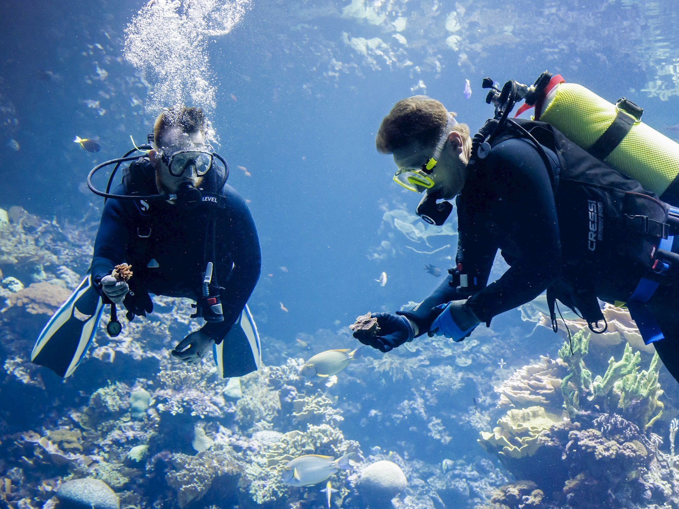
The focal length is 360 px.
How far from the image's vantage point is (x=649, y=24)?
19.7 m

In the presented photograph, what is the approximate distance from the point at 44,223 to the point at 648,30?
1220 inches

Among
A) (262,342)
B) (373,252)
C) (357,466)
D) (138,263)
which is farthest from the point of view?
(373,252)

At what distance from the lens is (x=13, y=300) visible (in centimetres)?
845

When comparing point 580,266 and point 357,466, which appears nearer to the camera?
point 580,266

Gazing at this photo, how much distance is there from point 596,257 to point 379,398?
38.6ft

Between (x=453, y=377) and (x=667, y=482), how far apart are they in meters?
7.13

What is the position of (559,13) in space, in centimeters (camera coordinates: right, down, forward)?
(1154, -1259, 1907)

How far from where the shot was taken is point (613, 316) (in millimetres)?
6374

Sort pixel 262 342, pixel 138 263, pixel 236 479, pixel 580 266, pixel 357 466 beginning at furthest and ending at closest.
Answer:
pixel 262 342, pixel 357 466, pixel 236 479, pixel 138 263, pixel 580 266

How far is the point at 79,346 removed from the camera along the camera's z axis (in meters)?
4.00

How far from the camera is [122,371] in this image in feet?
27.1

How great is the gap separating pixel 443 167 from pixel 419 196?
21081mm

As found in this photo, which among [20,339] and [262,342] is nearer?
[20,339]

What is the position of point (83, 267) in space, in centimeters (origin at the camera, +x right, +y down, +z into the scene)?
(-857, 44, 1215)

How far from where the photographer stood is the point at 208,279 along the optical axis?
2919 mm

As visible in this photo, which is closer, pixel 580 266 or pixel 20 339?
pixel 580 266

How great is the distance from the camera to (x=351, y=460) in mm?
7683

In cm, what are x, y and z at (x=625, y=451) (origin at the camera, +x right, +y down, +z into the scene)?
(368, 254, 469)

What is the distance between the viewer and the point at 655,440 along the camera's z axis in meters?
5.24

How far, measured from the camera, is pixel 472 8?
20.9 m

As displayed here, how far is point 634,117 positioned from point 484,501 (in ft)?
30.1

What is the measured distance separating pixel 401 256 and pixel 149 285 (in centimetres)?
2074
